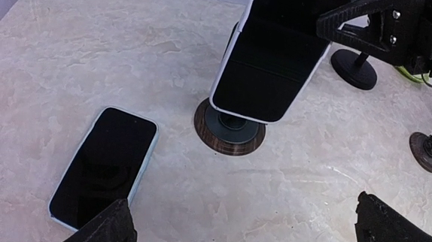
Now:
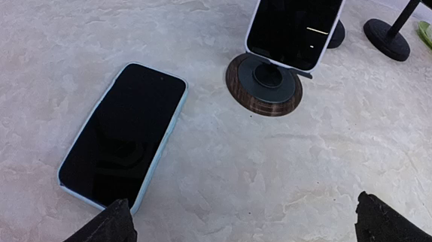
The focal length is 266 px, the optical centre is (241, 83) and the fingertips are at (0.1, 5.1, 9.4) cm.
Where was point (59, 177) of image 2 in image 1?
[50, 209]
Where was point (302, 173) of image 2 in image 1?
[262, 204]
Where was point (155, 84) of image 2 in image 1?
[129, 127]
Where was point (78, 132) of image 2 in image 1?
[65, 170]
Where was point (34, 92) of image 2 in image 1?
[24, 132]
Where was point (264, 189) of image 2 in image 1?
[227, 218]
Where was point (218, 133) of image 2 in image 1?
[186, 170]
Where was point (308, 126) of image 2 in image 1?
[269, 161]
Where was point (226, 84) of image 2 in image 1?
[194, 125]
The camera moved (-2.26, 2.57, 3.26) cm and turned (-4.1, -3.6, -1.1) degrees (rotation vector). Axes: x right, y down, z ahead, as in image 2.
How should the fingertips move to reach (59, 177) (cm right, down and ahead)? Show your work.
Same point in image 1: (50, 209)
Lens distortion: too large to triangulate
Estimated depth ≈ 17.1 cm
Right of the camera ≈ -14.7 cm
Down from the camera ≈ 7.6 cm
From the fingertips = (right, down, depth) - fingertips = (-14.7, 7.6, 17.1) - (0.1, 5.1, 9.4) = (-14.8, 2.5, 7.7) cm
Between the fingers? no
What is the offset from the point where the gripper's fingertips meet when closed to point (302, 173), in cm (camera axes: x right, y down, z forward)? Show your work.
Same point in image 1: (262, 204)
Lens distortion: too large to triangulate
Estimated depth ≈ 24.9 cm
Right of the camera ≈ 6.1 cm
Down from the camera ≈ 9.0 cm
From the fingertips = (right, down, depth) - fingertips = (6.1, 9.0, 24.9) - (0.1, 5.1, 9.4) = (6.0, 3.9, 15.5) cm
Between the fingers? no
